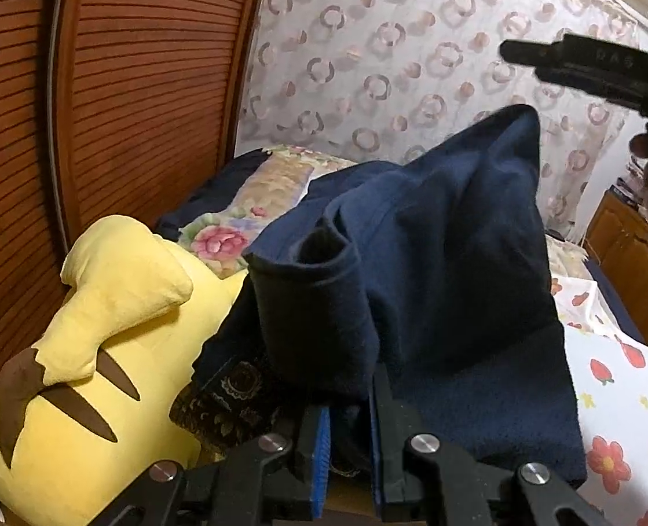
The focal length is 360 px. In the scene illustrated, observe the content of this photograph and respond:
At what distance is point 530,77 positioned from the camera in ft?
5.064

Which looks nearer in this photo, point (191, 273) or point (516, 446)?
point (516, 446)

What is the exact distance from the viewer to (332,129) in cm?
194.9

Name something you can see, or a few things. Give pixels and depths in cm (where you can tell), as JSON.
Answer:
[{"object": "navy garment", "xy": [437, 247], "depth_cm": 13.6}, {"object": "wooden cabinet", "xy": [634, 259], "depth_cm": 139.5}, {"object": "yellow plush toy", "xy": [90, 363], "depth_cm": 25.8}, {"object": "wooden slatted wardrobe doors", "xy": [72, 74]}]

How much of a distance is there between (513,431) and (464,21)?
6.690 feet

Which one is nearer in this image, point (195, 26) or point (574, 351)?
point (574, 351)

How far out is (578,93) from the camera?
148.2 centimetres

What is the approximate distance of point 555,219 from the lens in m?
1.894

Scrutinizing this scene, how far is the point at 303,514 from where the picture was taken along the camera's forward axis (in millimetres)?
62

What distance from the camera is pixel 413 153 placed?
1.923 meters

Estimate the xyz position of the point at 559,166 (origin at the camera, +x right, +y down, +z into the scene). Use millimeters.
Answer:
(1369, -603, 1733)

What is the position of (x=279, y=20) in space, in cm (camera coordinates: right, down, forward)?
(-27.5, -135.6, 165.6)

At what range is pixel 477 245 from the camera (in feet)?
0.433

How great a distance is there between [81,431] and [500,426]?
0.972ft

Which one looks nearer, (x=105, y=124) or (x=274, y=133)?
(x=105, y=124)

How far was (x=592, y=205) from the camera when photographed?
180.8 cm

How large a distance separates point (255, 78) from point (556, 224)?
2026 millimetres

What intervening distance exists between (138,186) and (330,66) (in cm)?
144.8
